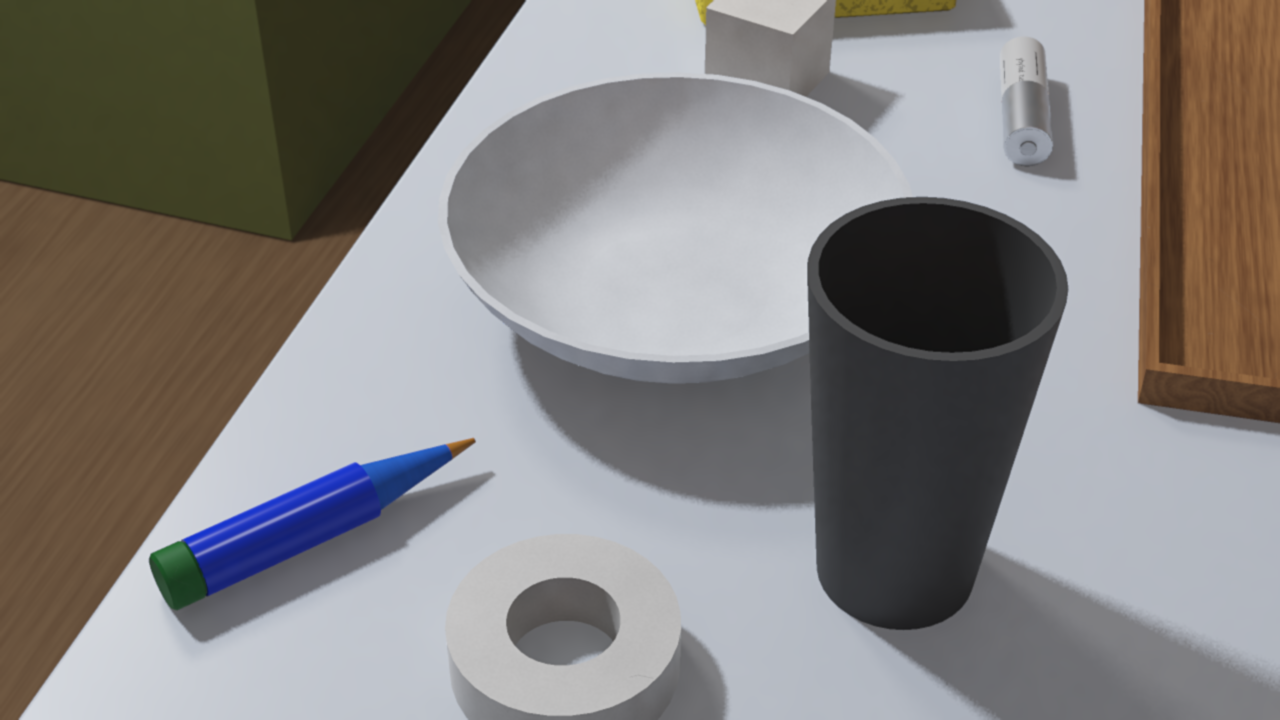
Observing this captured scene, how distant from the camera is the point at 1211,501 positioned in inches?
22.66

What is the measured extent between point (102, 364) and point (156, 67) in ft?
0.978

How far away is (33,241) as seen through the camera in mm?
1917

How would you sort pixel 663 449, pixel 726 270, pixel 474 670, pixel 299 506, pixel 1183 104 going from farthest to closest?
pixel 1183 104 > pixel 726 270 > pixel 663 449 > pixel 299 506 > pixel 474 670

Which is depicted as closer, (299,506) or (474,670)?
(474,670)

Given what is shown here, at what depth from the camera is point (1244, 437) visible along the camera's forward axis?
23.50 inches

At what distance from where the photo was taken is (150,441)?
1696 millimetres

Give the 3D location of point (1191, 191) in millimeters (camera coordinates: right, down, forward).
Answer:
(207, -63, 691)

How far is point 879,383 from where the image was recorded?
0.466 metres

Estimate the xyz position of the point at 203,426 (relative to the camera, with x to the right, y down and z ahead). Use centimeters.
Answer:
(-40.5, 6.2, 171.1)

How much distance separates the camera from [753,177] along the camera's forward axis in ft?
2.226

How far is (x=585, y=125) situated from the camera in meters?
0.679

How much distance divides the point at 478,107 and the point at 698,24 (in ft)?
0.359

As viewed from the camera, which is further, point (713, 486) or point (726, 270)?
point (726, 270)

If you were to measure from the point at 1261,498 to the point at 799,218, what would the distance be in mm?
188

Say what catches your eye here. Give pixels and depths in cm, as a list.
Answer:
- bowl (658, 220): 67.5 cm
- cup (915, 410): 46.8 cm

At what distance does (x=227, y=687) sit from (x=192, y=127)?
4.637 ft

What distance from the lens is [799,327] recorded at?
0.625 m
